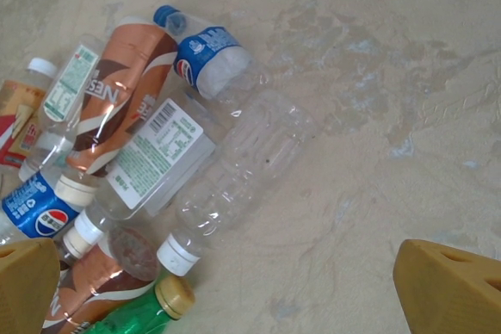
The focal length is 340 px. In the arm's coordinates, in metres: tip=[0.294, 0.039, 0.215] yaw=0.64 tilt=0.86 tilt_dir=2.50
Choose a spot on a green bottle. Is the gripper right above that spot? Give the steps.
Green bottle: pixel (140, 320)
Where the gripper would land: (304, 255)
Error right in the image ≈ -0.118 m
Error up in the image ≈ -0.047 m
Image right, in the arm's axes = (cos(yaw), sin(yaw)) = (cos(0.64), sin(0.64)) = (0.802, 0.597)
Image up, in the arm's axes = (-sin(yaw), cos(yaw)) = (-0.597, 0.802)
Move = error right · image right + error up · image up = -0.118 · (0.802, 0.597) + (-0.047) · (-0.597, 0.802) = (-0.067, -0.108) m
New position = tip + move = (0.294, 0.039) + (-0.067, -0.108) = (0.227, -0.069) m
Length of the move = √((-0.067)² + (-0.108)²) = 0.127 m
Lined up (within 0.02 m)? 0.127 ≥ 0.02, so no
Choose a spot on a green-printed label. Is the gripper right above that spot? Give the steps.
Green-printed label: pixel (67, 88)
Where the gripper would land: (304, 255)
Error right in the image ≈ -0.205 m
Error up in the image ≈ 0.150 m
Image right, in the arm's axes = (cos(yaw), sin(yaw)) = (cos(0.64), sin(0.64)) = (0.802, 0.597)
Image up, in the arm's axes = (-sin(yaw), cos(yaw)) = (-0.597, 0.802)
Move = error right · image right + error up · image up = -0.205 · (0.802, 0.597) + 0.150 · (-0.597, 0.802) = (-0.254, -0.002) m
New position = tip + move = (0.294, 0.039) + (-0.254, -0.002) = (0.040, 0.037) m
Length of the move = √((-0.254)² + (-0.002)²) = 0.254 m
Lined up (within 0.02 m)? 0.254 ≥ 0.02, so no
